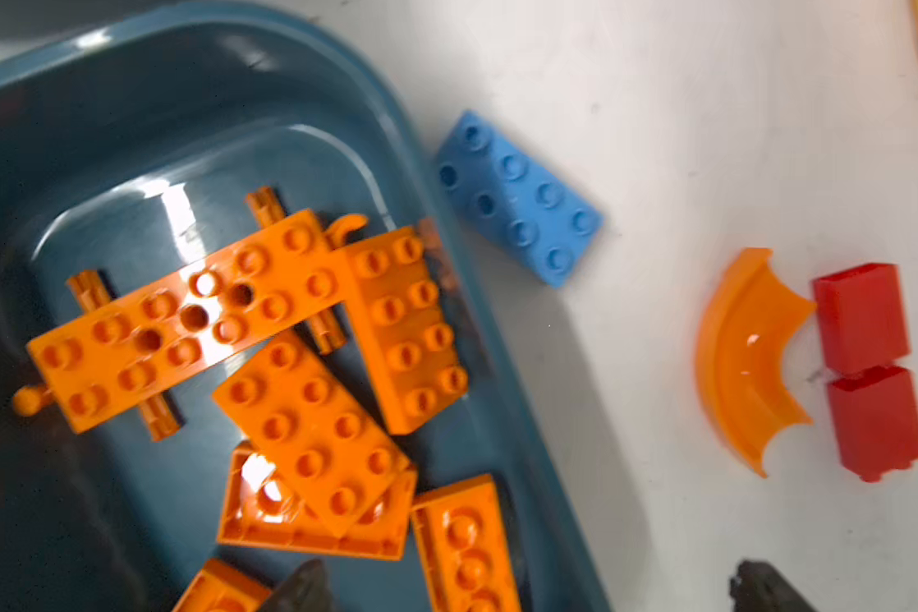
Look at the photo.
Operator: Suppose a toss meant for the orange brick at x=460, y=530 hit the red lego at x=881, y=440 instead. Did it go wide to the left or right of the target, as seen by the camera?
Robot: Right.
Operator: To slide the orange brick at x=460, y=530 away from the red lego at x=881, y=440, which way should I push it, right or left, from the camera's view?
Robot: Left.
